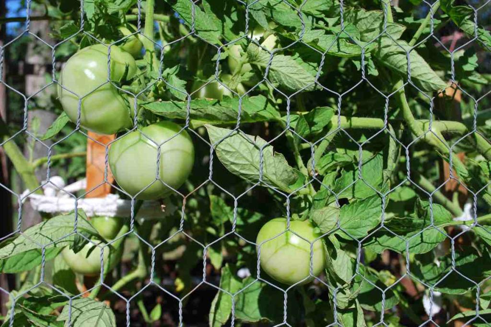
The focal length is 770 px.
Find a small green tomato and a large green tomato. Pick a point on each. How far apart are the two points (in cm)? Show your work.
Small green tomato: at (144, 160), depth ≈ 67.3 cm
Large green tomato: at (97, 88), depth ≈ 67.5 cm
Difference in the image plane ≈ 7.6 cm
Depth difference = 67.5 - 67.3 = 0.2 cm
Total distance = √(difference in the image plane² + depth difference²) = √(7.6² + 0.2²) = 7.6 cm
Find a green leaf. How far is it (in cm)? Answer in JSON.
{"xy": [217, 109], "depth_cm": 67.6}
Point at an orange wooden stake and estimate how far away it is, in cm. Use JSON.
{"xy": [98, 165], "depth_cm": 94.0}
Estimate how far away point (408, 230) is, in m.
0.722
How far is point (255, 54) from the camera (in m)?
0.699
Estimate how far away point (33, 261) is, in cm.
76.9
